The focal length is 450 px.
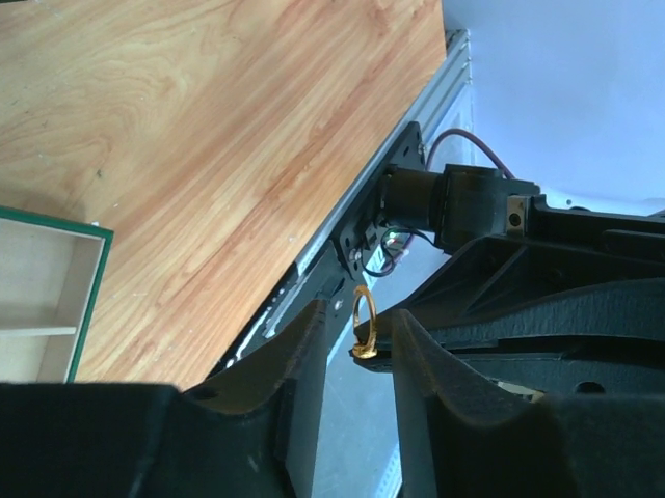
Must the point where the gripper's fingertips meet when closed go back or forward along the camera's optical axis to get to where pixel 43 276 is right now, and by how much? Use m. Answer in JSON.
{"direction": "forward", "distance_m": 0.060}

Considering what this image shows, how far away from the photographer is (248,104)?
0.986ft

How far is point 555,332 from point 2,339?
223 millimetres

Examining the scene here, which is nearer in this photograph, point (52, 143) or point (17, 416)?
point (17, 416)

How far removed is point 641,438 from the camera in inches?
1.18

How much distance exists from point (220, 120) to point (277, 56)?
2.74 inches

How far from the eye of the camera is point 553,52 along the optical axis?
23.46 inches

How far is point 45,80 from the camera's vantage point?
7.80 inches

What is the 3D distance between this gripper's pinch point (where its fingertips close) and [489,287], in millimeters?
53

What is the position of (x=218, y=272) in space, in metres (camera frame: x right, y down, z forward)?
(-0.076, 0.016, 0.308)

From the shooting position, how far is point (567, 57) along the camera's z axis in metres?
0.591

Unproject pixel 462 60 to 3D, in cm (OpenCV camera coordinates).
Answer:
(18.8, -27.1, 63.5)

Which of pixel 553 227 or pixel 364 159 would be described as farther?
pixel 364 159

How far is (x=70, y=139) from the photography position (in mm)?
211

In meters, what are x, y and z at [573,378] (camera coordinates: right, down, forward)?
(0.083, 0.044, 0.148)

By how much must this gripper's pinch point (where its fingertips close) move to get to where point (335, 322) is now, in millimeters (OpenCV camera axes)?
(-5, 54, 304)

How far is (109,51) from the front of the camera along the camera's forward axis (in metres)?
0.219

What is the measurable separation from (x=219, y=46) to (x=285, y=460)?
0.260m

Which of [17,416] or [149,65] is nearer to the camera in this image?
[17,416]

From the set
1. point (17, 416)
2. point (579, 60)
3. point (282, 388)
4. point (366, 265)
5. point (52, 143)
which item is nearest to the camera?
point (17, 416)

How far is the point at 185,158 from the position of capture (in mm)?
267

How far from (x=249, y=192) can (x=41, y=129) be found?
13.7 centimetres

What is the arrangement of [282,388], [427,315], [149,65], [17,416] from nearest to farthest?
[17,416]
[282,388]
[427,315]
[149,65]

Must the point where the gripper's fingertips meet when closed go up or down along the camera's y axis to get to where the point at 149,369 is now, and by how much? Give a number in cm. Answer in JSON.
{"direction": "down", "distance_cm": 5.3}

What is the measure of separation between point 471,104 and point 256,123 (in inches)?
19.82

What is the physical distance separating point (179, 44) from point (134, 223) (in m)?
0.101

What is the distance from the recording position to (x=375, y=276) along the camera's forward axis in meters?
0.515
